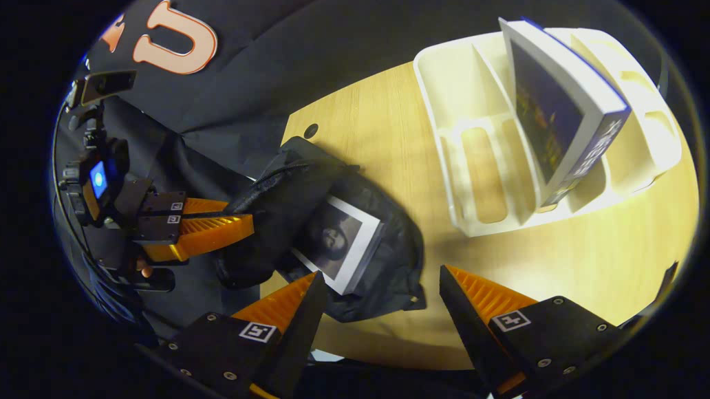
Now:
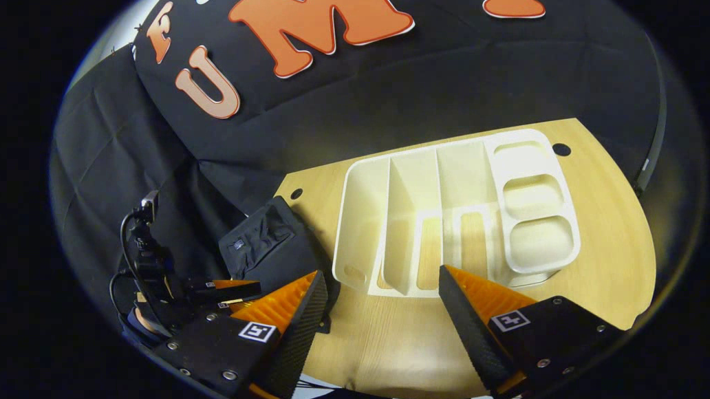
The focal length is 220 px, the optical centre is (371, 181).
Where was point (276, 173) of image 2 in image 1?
[276, 117]
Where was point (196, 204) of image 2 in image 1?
[192, 183]
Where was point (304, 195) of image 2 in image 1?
[321, 129]
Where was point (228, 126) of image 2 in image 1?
[208, 79]
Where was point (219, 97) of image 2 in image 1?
[189, 46]
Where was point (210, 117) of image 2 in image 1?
[181, 77]
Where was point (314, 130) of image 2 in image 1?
[323, 51]
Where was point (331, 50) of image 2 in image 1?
out of view
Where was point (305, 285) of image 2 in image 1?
on the gripper
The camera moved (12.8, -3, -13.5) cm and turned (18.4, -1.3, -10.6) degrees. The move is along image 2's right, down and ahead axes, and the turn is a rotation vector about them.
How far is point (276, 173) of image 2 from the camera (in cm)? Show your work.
In image 1: (276, 117)
Lens distortion: too large to triangulate
Depth ≈ 90.5 cm
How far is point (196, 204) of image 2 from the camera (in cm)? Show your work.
In image 1: (192, 183)
Lens distortion: too large to triangulate
Depth ≈ 79.8 cm
